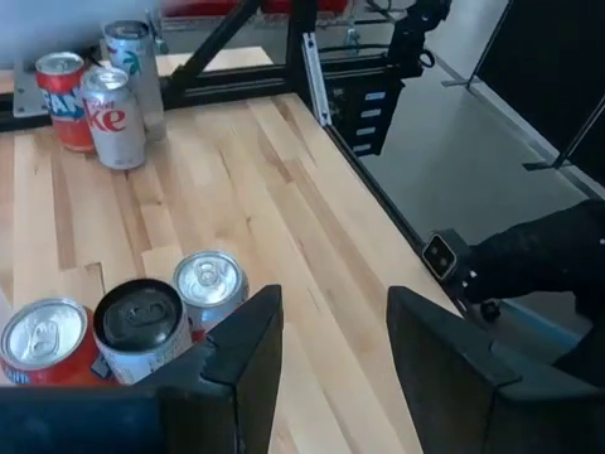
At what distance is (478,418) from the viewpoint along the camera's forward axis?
2.49 inches

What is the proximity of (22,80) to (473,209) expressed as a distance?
180.3cm

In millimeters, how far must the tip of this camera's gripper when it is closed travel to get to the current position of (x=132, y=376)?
202

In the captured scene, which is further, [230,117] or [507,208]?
[507,208]

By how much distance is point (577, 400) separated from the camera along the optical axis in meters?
0.04

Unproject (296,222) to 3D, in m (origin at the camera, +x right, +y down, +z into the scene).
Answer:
(-0.007, -0.006, 0.535)

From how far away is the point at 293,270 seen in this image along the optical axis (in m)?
0.48

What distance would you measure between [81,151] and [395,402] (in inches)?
20.38

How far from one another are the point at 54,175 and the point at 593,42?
7.673 ft

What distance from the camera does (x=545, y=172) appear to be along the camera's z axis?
2198mm

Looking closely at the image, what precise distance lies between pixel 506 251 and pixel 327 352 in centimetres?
25.3

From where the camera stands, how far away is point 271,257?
0.49m

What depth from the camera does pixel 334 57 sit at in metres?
0.82

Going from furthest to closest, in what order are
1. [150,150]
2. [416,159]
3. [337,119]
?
[416,159]
[337,119]
[150,150]

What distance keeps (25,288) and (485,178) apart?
2099 mm

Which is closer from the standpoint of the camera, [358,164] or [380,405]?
[380,405]

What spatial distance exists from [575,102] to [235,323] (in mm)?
2508

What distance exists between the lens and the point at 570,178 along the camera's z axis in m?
2.15

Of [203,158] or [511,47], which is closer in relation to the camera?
[203,158]

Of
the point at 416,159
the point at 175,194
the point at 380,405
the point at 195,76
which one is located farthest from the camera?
the point at 416,159

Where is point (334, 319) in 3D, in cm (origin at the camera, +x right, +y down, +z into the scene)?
(3.5, 10.1, 44.6)

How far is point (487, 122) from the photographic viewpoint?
2.46 metres

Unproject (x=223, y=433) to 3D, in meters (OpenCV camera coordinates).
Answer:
(-0.010, 0.026, 0.051)

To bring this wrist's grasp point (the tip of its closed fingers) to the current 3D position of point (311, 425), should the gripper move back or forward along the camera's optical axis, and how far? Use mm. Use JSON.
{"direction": "forward", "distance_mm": 261}

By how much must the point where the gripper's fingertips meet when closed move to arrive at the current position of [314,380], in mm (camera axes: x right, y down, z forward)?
(2, 130, 290)

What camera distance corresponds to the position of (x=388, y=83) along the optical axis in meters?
0.82

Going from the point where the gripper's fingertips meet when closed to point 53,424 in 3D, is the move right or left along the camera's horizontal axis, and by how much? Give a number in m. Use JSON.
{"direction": "left", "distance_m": 0.031}
